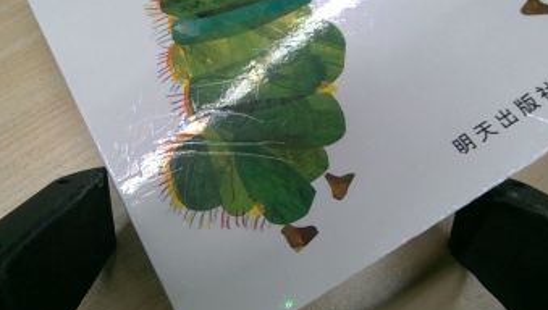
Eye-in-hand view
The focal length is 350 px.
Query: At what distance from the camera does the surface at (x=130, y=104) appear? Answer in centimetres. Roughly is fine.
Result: 8 centimetres
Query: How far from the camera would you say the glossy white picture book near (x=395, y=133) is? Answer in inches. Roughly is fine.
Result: 3 inches
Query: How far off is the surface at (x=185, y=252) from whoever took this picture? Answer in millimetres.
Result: 73 millimetres
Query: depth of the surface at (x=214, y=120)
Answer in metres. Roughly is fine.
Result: 0.08 metres
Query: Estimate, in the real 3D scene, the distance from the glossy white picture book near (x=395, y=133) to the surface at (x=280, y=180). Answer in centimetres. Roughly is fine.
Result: 3 centimetres
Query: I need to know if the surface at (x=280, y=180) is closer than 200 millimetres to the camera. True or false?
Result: true
